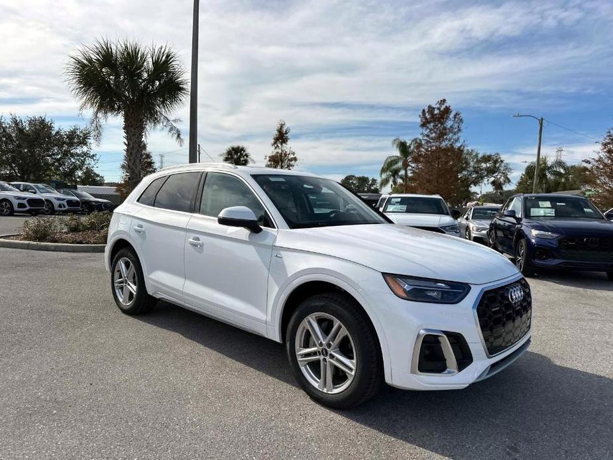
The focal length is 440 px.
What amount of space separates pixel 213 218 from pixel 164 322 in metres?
1.56

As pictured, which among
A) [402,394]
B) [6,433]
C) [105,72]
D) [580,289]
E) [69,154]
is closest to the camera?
[6,433]

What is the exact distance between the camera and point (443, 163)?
30672mm

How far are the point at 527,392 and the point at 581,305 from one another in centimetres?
343

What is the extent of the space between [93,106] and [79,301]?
9.46 m

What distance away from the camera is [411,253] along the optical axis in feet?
9.49

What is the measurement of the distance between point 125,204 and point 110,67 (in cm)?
952

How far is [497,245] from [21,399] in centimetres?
958

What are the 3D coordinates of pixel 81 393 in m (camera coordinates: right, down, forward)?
(-1.58, 1.15, 3.06)

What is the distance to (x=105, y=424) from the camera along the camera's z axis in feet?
8.76

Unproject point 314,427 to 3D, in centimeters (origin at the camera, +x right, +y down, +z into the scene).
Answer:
(5, 122, 271)

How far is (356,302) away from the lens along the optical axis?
9.16 feet

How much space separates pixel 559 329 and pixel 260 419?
366 centimetres

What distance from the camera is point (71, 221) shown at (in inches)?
444

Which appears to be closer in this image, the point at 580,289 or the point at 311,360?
the point at 311,360

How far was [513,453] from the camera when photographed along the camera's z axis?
2.48m

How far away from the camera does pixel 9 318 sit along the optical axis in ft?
15.5

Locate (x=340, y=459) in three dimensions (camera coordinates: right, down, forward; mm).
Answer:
(186, 1261, 2398)

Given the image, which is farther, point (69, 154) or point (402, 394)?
point (69, 154)

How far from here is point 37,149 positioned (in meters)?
34.5

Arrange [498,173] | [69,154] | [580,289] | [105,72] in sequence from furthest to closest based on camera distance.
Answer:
1. [498,173]
2. [69,154]
3. [105,72]
4. [580,289]

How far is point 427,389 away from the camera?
259 centimetres

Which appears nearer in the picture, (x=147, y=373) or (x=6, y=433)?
(x=6, y=433)
